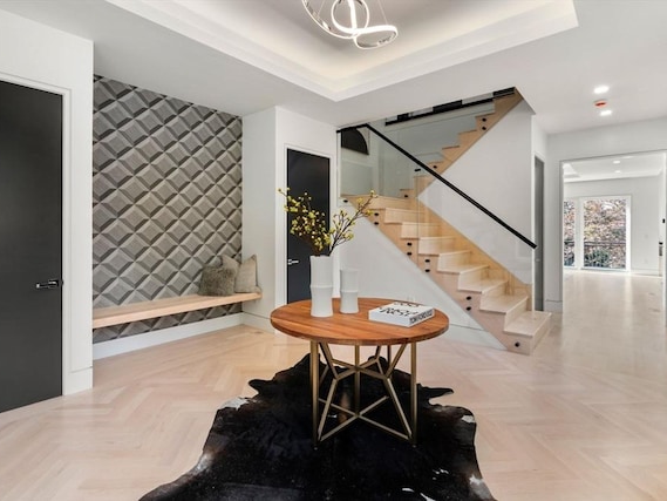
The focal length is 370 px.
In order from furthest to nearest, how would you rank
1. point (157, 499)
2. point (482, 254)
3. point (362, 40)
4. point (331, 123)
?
point (331, 123) → point (482, 254) → point (362, 40) → point (157, 499)

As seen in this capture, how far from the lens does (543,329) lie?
15.0 feet

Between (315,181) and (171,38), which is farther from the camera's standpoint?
(315,181)

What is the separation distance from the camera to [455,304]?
174 inches

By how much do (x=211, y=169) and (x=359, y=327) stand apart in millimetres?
3374

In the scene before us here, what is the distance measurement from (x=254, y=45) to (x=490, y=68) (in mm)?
2242

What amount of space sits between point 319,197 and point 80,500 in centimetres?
416

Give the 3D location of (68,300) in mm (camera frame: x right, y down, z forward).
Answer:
(-2087, 397, 2830)

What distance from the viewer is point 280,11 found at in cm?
322

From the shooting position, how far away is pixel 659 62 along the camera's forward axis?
3508 mm

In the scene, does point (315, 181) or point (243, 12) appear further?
point (315, 181)

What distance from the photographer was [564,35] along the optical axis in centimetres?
296

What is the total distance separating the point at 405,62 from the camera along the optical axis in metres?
3.88

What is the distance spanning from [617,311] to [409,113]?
458 cm

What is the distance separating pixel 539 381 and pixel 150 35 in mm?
4277

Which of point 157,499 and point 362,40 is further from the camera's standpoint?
point 362,40

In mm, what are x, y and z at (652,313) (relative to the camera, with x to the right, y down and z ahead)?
(4858, 967, 5824)

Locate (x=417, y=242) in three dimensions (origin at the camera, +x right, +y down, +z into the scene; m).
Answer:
(1.07, -0.10, 4.74)

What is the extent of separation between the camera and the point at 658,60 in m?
3.46

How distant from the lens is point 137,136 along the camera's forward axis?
389cm

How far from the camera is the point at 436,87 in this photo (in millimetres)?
3972

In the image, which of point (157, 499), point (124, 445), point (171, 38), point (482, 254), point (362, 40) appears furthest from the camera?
point (482, 254)

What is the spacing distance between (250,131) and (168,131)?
107 cm
